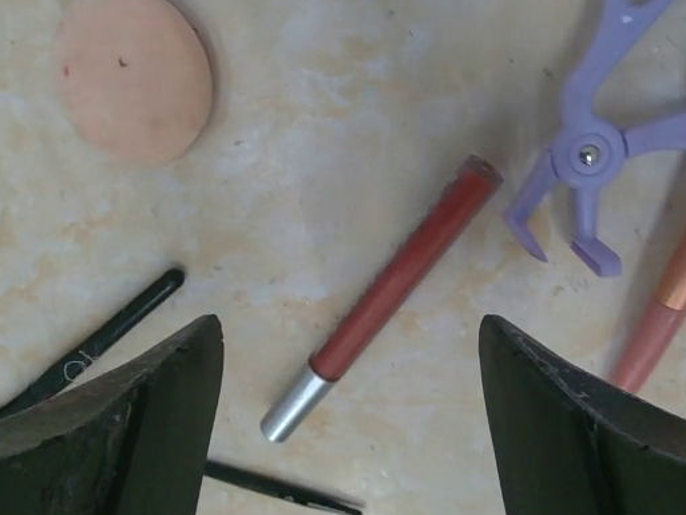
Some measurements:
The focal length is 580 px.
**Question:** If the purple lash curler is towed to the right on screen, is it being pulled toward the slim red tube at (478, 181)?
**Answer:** No

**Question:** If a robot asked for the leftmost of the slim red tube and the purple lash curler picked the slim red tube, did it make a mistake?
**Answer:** No

